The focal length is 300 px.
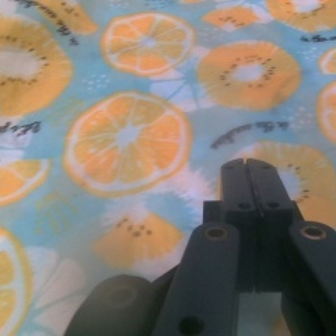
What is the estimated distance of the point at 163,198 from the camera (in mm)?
128

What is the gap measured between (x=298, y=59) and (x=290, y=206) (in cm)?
10.1

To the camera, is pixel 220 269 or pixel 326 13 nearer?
pixel 220 269

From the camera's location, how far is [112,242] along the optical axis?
0.123 metres

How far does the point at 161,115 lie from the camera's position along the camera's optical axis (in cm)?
14.5

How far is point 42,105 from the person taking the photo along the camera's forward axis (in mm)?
158

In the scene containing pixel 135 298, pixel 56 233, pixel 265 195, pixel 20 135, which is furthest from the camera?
pixel 20 135

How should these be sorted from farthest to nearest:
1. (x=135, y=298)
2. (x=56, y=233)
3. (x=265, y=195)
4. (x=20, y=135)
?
(x=20, y=135) → (x=56, y=233) → (x=265, y=195) → (x=135, y=298)

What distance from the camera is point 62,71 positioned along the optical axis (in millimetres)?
165

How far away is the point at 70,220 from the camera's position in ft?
0.427

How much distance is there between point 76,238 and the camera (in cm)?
12.6

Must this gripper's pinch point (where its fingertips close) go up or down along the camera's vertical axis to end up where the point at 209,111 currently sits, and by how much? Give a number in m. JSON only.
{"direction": "up", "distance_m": 0.035}

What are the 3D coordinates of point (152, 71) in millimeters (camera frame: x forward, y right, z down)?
(157, -8, -49)

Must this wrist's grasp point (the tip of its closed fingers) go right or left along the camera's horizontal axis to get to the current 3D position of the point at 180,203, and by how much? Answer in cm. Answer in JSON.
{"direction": "left", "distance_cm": 2.2}

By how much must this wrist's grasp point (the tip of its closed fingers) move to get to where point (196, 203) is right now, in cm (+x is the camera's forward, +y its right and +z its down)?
(1.5, -1.5, 0.6)

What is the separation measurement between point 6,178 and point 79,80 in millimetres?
57

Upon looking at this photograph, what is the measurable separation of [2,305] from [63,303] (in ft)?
0.072

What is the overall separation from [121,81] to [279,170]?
89mm

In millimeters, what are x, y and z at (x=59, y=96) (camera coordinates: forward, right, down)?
(159, -52, -35)

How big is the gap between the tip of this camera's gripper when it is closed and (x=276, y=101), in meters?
0.054

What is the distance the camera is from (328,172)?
11.7cm

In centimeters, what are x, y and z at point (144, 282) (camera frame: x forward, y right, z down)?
(6.2, -0.4, 2.3)

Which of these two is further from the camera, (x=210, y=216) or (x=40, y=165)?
(x=40, y=165)

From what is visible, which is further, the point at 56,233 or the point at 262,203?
the point at 56,233

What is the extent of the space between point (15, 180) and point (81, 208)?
1.30 inches

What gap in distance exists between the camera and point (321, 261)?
58mm

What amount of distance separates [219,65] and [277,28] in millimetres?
41
